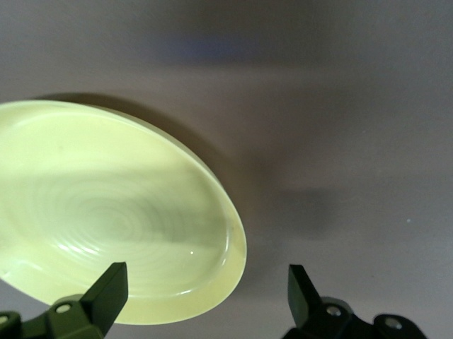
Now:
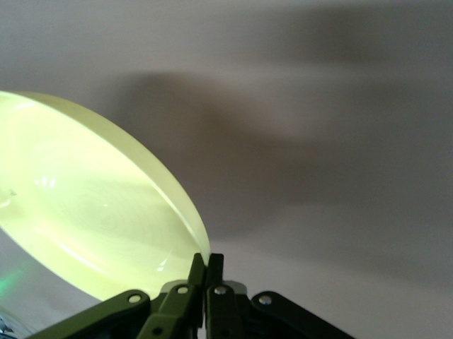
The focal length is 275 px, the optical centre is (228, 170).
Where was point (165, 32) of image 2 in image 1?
out of view
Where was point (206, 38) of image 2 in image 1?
out of view
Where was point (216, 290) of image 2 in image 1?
on the gripper
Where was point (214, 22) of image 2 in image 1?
out of view
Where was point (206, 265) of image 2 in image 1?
on the gripper
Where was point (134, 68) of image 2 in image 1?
out of view
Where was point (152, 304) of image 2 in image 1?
on the gripper
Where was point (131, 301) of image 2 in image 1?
on the gripper
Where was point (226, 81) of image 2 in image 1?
out of view
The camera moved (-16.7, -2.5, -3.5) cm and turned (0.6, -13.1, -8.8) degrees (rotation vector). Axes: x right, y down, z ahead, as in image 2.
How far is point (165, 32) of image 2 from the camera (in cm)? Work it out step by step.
In image 1: out of view, so can't triangulate
Estimated depth ≈ 21.2 cm
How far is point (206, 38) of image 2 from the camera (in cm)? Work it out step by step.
In image 1: out of view, so can't triangulate
Estimated depth ≈ 20.4 cm
